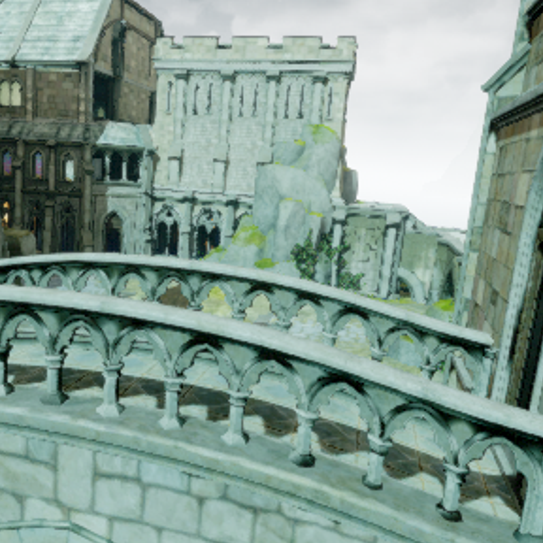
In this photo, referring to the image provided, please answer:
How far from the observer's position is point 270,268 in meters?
41.2

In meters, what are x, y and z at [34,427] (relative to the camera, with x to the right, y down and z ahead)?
(-2.45, 1.60, 5.85)

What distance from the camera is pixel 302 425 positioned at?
5.76 m

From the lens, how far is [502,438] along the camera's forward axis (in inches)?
218

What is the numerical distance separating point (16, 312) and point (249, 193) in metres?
37.9

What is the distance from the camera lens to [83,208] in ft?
137

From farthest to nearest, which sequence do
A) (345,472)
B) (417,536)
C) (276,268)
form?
1. (276,268)
2. (345,472)
3. (417,536)

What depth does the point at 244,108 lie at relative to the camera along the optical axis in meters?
43.3

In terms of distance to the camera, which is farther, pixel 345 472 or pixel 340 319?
pixel 340 319

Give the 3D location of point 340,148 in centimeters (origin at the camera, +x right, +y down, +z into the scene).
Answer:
(428, -827, 4223)

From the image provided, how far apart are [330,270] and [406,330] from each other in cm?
3433

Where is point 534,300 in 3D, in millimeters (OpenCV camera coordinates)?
(3185, 379, 8089)

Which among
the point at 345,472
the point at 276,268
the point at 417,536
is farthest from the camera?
the point at 276,268

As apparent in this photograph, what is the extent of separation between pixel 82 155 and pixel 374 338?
37096mm

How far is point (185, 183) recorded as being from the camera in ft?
145

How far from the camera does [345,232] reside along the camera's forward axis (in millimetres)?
42814

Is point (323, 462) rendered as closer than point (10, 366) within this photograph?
Yes

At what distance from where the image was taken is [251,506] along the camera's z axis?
228 inches

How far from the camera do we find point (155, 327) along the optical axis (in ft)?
19.1

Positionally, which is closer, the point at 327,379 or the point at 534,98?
the point at 327,379

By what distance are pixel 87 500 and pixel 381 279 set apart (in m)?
37.7

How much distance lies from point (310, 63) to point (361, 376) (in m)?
39.4

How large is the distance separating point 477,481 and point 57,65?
42.4 metres
